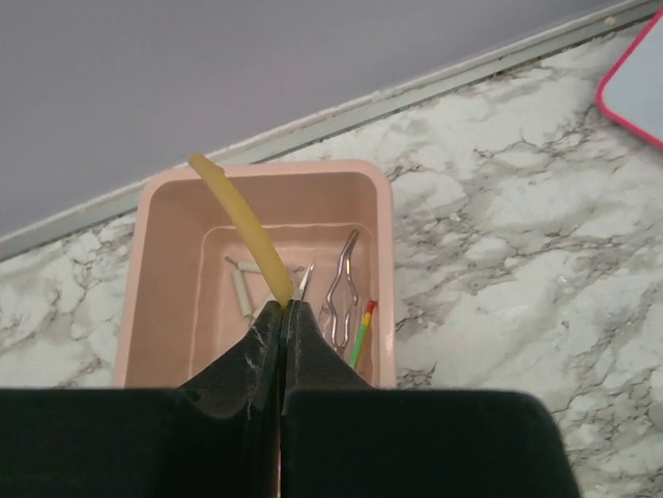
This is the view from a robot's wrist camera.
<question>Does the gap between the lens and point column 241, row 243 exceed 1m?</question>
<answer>no</answer>
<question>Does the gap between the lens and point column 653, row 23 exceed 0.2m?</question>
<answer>yes</answer>
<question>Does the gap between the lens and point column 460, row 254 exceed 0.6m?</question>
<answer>no</answer>
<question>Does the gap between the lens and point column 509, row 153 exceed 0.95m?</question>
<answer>no</answer>
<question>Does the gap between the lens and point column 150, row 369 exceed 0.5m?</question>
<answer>no</answer>
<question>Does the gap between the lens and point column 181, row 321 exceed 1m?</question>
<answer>no</answer>
